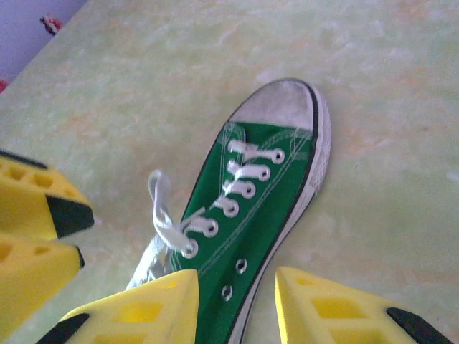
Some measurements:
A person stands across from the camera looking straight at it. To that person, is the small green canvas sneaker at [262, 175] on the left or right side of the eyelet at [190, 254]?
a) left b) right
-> a
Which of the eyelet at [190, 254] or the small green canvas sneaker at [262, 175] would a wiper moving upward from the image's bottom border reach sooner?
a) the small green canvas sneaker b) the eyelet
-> b
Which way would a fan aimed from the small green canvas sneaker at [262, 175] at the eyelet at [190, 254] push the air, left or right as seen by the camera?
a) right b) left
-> b
